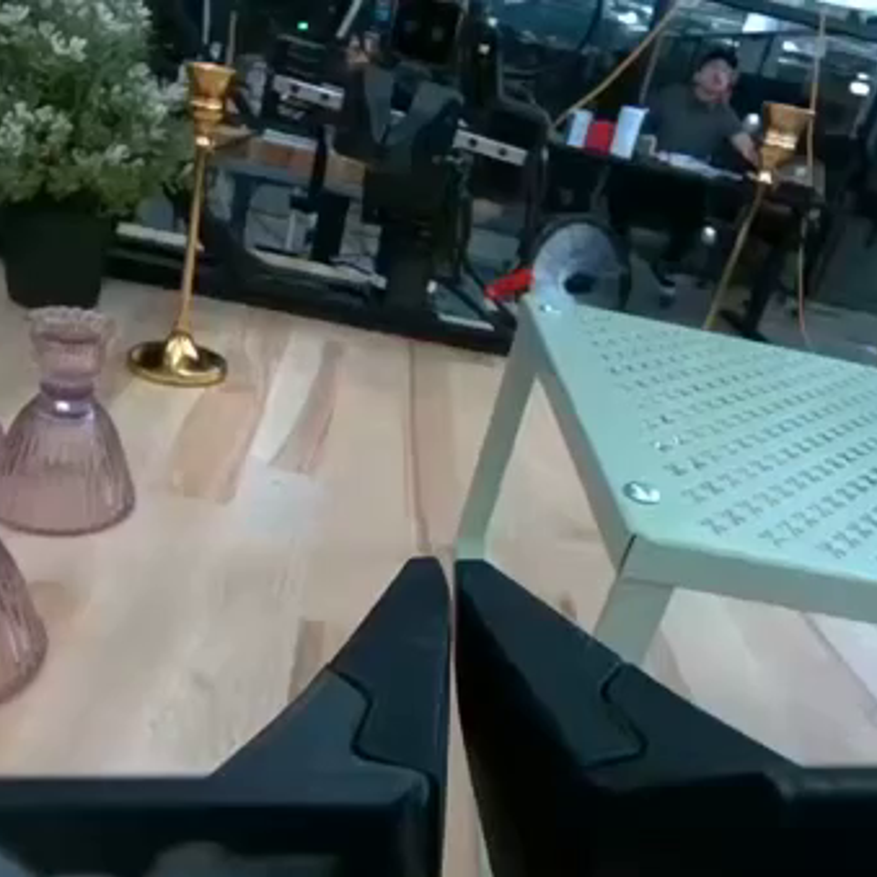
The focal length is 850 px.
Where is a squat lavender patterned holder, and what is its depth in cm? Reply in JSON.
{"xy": [60, 492], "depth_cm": 38.5}
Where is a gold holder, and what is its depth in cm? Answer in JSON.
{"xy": [169, 360], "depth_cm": 55.7}
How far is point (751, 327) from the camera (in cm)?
354.8
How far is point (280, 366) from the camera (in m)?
0.605
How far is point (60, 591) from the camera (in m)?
0.345
